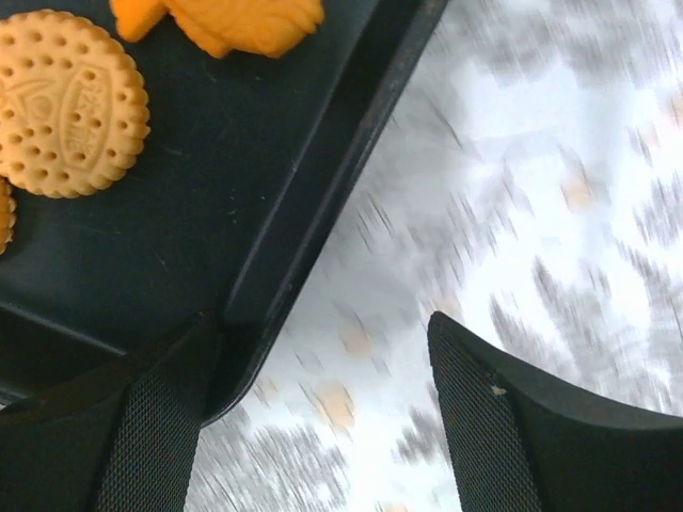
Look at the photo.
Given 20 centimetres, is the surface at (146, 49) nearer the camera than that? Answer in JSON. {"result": true}
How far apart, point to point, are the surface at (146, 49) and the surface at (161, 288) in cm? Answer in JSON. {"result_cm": 7.0}
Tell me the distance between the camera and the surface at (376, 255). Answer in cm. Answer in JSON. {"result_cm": 14.9}
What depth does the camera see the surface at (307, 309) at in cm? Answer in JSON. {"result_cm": 15.2}
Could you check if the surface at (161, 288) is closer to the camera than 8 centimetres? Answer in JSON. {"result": false}
